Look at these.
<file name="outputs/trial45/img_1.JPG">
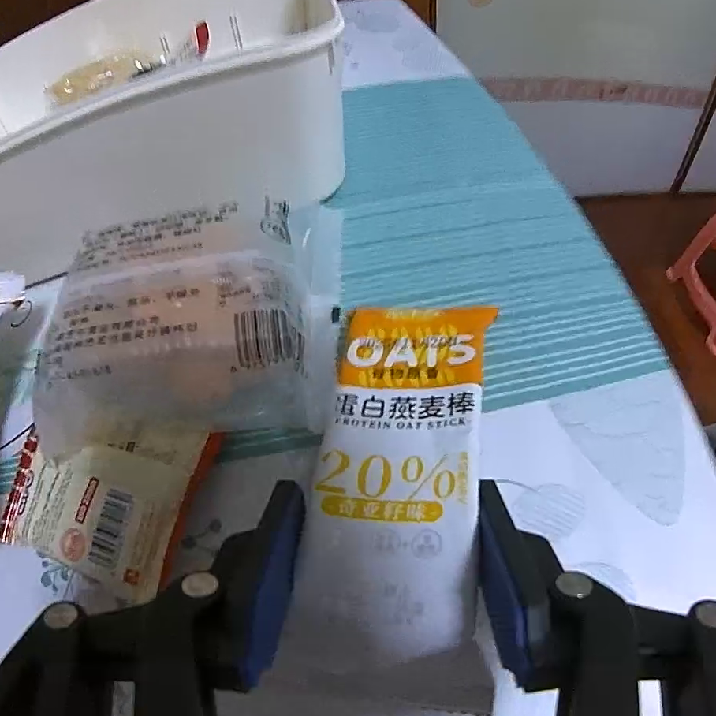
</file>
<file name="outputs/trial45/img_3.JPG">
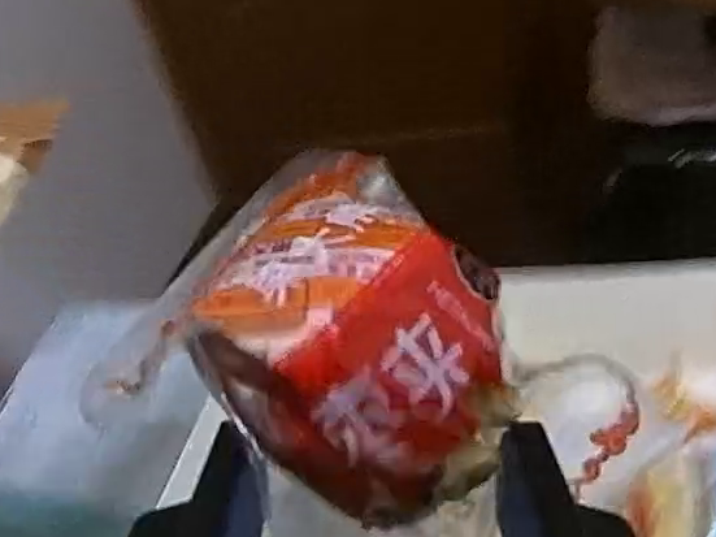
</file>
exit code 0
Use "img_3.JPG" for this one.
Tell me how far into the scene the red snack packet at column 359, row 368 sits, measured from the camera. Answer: The red snack packet at column 359, row 368 sits 9.2cm from the camera.
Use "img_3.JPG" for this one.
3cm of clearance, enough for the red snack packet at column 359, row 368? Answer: No.
